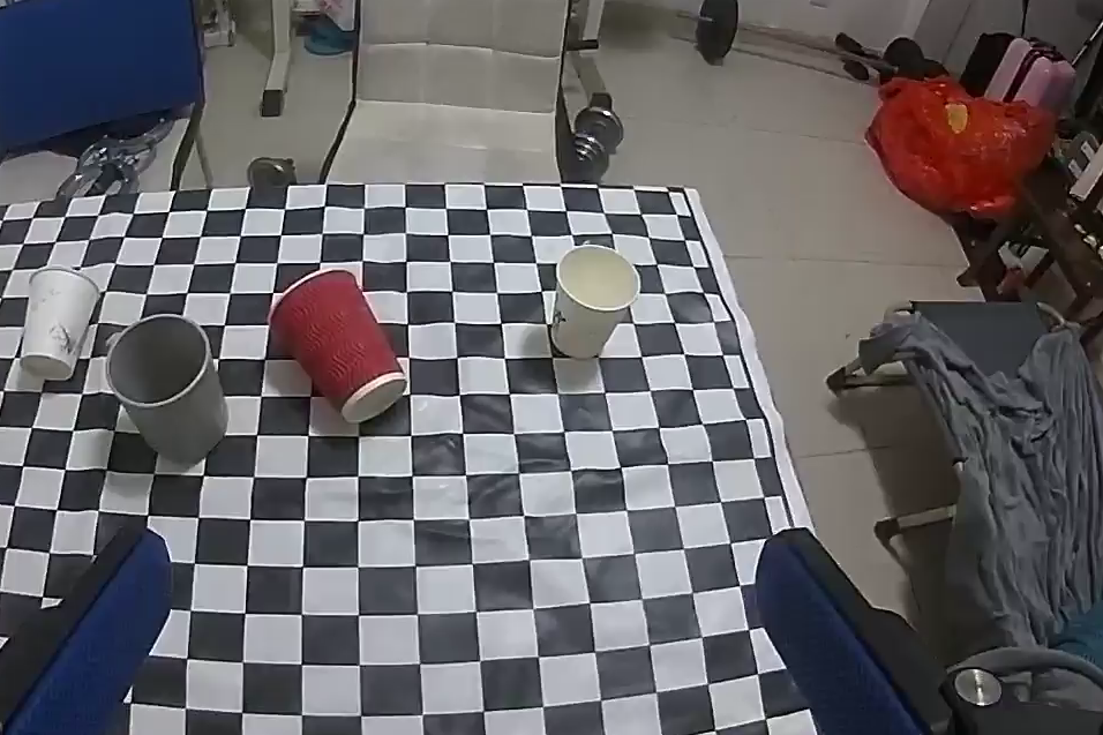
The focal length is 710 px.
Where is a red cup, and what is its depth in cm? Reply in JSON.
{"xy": [323, 315], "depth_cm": 59.1}
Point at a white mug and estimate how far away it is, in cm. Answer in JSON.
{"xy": [598, 284], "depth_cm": 62.9}
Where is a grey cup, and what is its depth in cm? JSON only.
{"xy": [163, 367], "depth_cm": 56.8}
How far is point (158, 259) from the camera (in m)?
0.716
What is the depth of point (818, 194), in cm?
208.0
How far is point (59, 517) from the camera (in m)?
0.536
